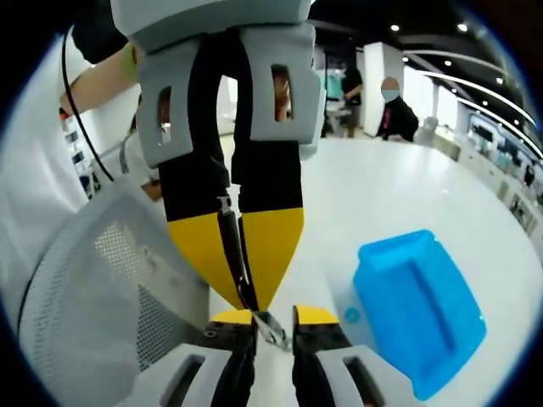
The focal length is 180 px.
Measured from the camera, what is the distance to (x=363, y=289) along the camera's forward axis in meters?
0.164

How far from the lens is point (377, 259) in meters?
0.177

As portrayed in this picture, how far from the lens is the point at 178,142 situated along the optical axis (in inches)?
2.11

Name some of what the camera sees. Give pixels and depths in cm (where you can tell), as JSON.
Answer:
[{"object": "blue container", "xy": [421, 301]}, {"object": "tweezers", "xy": [237, 267], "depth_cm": 6.8}]

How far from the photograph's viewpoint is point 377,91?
2423mm

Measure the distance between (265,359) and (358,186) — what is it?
1.185 ft

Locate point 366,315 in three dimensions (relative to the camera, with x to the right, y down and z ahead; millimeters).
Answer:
(101, 107, 154)

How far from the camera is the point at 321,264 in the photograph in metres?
0.216

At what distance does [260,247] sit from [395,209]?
0.333 meters

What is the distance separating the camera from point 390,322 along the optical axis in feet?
0.362

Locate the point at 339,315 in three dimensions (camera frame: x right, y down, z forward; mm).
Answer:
(70, 104, 161)

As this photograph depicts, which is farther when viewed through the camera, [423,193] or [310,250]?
[423,193]

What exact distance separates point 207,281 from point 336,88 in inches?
74.15

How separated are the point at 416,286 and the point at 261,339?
198 mm

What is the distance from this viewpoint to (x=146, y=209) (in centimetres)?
16.6

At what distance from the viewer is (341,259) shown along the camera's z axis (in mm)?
219

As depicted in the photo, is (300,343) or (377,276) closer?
(300,343)

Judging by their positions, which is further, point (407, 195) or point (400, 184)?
point (400, 184)
